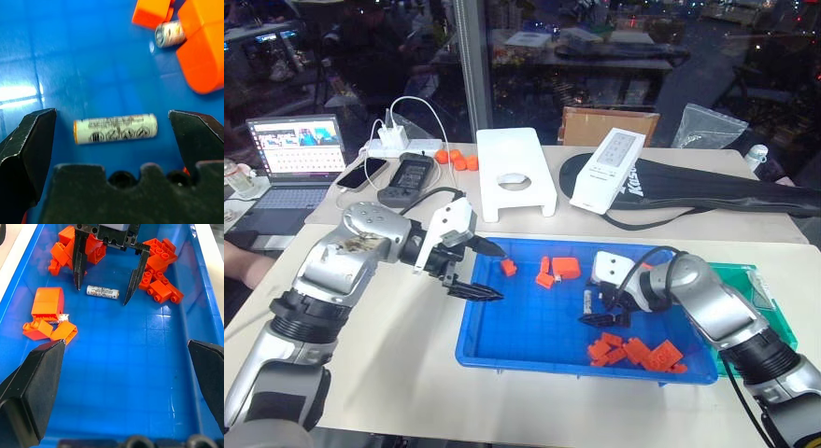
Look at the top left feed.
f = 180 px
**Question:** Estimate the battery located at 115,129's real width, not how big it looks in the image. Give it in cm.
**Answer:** The estimated width of the battery located at 115,129 is 1.3 centimetres.

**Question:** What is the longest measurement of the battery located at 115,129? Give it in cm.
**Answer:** Taking its longest dimension, the battery located at 115,129 measures about 4.4 centimetres.

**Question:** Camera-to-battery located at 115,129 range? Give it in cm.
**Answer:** From the viewpoint of this photo, the battery located at 115,129 is 9.5 centimetres away.

